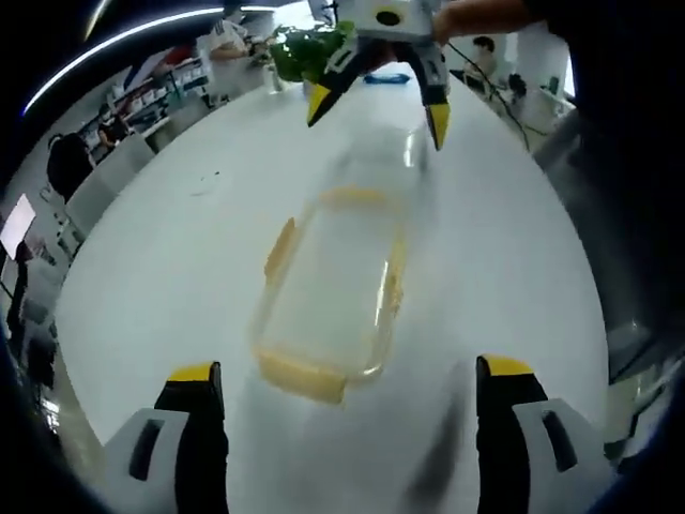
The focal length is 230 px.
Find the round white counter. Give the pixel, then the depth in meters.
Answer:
(161, 267), 0.218 meters

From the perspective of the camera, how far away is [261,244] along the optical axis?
22.1 centimetres

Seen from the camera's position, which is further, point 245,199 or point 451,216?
point 245,199

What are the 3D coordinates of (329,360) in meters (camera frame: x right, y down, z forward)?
(-0.014, 0.073, 0.149)

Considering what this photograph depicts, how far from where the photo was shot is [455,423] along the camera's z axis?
0.11m

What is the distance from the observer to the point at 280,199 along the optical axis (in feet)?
0.86

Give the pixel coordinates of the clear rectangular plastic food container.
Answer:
(332, 285)

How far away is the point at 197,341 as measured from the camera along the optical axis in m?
0.16

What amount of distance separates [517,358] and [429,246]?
129 millimetres

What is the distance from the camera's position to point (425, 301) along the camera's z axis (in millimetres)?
170

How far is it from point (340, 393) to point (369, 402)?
0.068 ft

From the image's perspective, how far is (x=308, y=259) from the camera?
20.3cm

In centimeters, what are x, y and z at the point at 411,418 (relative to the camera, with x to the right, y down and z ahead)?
(4.1, 10.8, 11.9)

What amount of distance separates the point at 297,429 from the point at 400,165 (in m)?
0.31

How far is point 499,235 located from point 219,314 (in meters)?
0.29

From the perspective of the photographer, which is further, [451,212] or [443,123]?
[451,212]

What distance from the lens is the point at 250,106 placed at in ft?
2.14

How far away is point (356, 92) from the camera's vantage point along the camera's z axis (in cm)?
57.2
